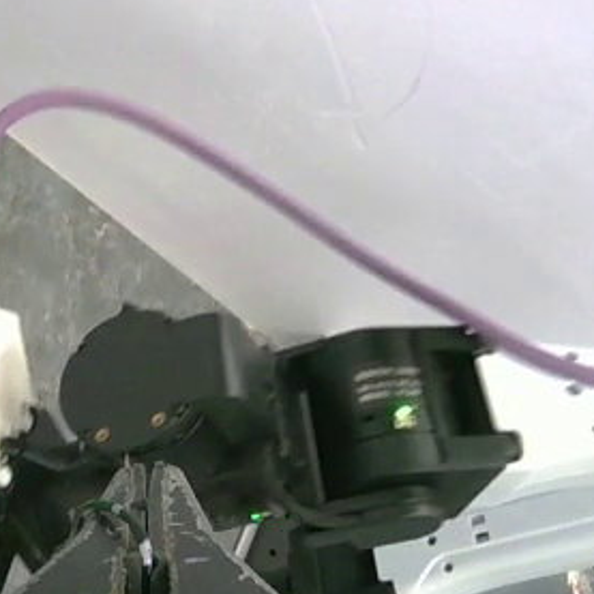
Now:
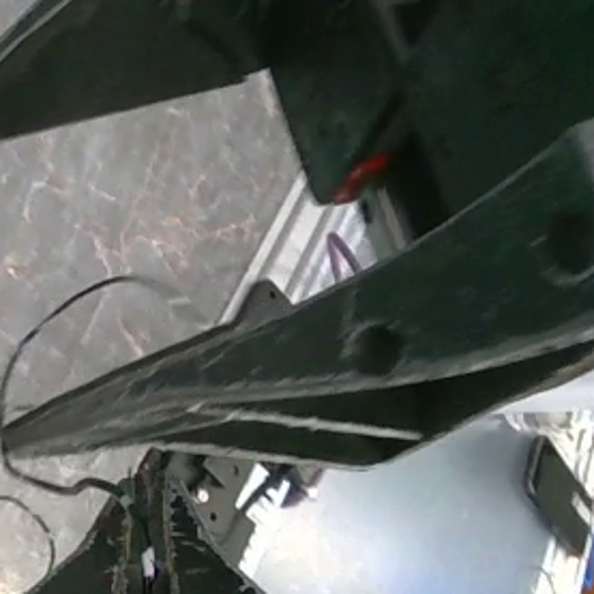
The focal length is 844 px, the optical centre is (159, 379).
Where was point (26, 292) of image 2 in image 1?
hidden
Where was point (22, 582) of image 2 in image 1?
moved
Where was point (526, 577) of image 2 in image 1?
out of view
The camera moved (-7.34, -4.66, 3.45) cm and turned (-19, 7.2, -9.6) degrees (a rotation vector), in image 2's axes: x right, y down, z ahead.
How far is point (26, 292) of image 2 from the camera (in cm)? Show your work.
Match in image 1: hidden, so can't triangulate
Estimated depth ≈ 53.5 cm
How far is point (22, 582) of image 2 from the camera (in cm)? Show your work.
Match in image 1: it moved, so can't triangulate
Estimated depth ≈ 9.3 cm
